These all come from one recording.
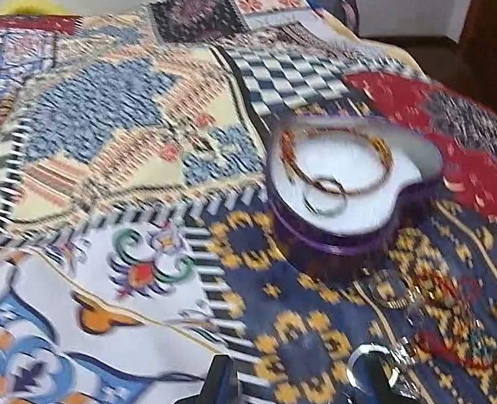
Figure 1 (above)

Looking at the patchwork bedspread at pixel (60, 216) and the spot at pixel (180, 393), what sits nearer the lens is the spot at pixel (180, 393).
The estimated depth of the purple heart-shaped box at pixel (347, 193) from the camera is 7.5 inches.
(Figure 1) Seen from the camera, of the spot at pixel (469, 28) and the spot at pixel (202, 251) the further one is the spot at pixel (469, 28).
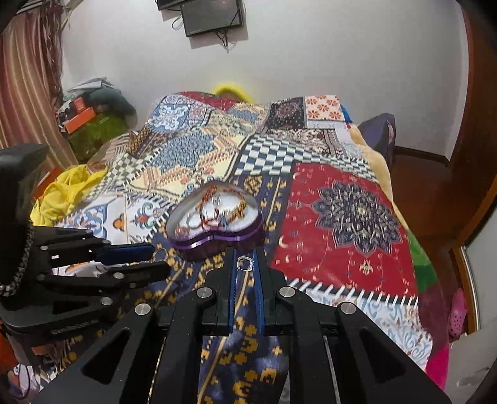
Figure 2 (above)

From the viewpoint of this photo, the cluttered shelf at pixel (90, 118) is 42.8 inches away.
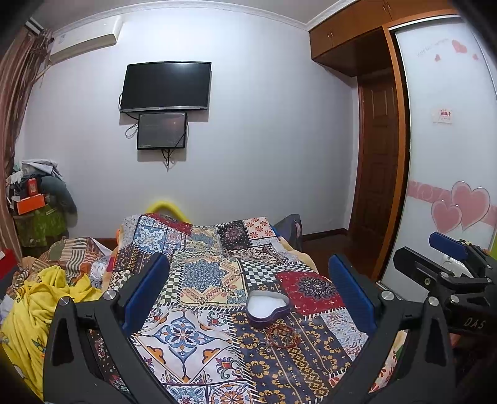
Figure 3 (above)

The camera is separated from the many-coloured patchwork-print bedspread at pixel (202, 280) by 18.4 inches.
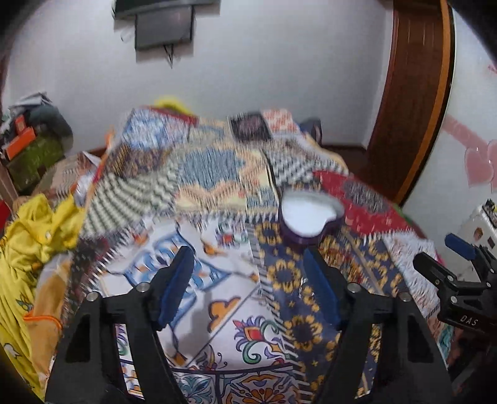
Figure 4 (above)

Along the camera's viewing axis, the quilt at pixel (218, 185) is 12.4 inches out.
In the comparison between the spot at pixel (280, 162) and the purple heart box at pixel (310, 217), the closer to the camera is the purple heart box at pixel (310, 217).
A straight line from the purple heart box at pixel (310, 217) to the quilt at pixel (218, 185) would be 6.2 inches long.
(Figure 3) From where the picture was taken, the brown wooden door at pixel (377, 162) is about 66.3 inches away.
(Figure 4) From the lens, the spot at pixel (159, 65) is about 38.2 inches away.
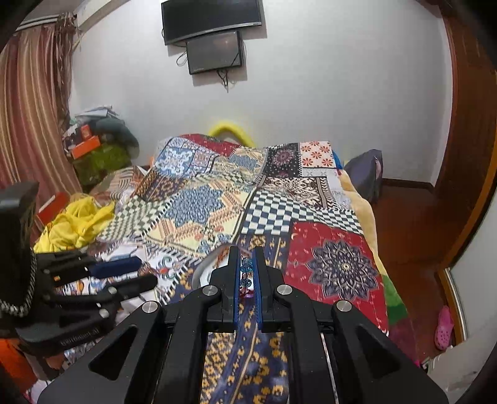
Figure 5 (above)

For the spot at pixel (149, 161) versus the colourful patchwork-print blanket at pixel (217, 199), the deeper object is the spot at pixel (149, 161).
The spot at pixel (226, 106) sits 51.1 inches from the camera.
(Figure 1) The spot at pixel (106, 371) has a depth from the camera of 5.0 inches.
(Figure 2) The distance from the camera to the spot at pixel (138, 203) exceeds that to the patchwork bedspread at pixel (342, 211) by 2.3 inches.
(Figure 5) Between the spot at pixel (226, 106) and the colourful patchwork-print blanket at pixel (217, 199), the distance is 45.4 inches.
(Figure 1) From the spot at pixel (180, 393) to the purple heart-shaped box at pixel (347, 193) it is 4.9 inches.
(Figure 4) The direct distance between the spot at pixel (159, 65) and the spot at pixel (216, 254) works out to 54.2 inches.
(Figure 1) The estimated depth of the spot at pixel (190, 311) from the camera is 6.5 inches.
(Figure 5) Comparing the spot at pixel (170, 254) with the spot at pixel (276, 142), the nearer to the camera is the spot at pixel (170, 254).
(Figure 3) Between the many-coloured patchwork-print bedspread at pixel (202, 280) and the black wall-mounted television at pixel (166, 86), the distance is 55.8 inches.
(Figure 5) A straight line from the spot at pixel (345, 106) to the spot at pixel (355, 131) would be 8.2 inches long.
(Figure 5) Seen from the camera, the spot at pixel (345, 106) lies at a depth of 44.2 inches.
